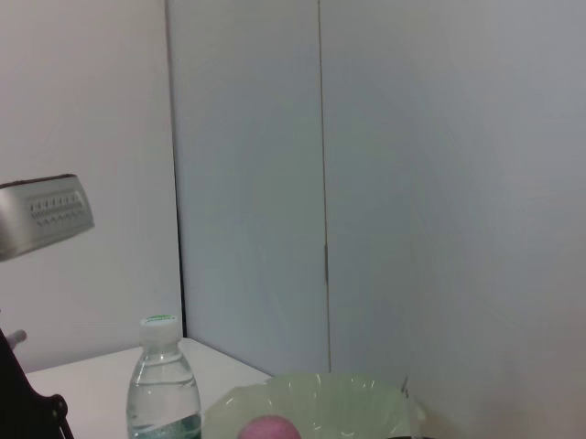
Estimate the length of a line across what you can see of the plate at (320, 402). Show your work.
Actual size ≈ 20.1 cm
Edges: (211, 406), (405, 406)
Size in the image = 405 - 211 = 194 px
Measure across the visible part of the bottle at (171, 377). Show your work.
Actual size ≈ 5.0 cm
Edges: (131, 377), (194, 377)
Size in the image = 194 - 131 = 63 px
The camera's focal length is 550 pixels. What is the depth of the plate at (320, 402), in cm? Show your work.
Depth = focal length * actual size / size in the image = 550 * 20.1 / 194 = 57.0 cm
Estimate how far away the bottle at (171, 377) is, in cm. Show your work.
Depth = focal length * actual size / size in the image = 550 * 5.0 / 63 = 43.7 cm
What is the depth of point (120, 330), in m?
0.953
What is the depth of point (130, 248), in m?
0.940
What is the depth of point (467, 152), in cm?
50.5
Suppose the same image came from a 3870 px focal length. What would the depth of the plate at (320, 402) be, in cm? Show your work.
Depth = focal length * actual size / size in the image = 3870 * 20.1 / 194 = 401.0 cm
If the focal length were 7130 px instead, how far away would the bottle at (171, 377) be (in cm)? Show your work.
Depth = focal length * actual size / size in the image = 7130 * 5.0 / 63 = 565.9 cm
